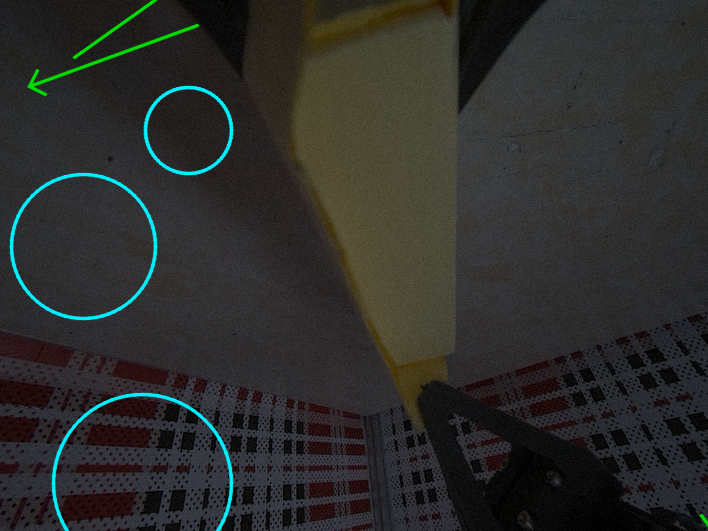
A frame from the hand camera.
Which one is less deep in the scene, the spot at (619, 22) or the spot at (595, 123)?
the spot at (619, 22)
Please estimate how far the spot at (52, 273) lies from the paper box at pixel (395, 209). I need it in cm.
roughly 30.0 cm
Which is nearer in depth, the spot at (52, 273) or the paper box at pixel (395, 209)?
the paper box at pixel (395, 209)
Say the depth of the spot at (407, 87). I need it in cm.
roughly 6.4 cm
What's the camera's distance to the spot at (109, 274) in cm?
roughly 25.6 cm
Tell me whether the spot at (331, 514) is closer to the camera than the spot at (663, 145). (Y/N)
N
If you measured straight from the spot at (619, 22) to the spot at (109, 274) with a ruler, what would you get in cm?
roughly 37.4 cm
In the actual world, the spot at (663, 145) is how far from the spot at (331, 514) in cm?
roughly 70.3 cm
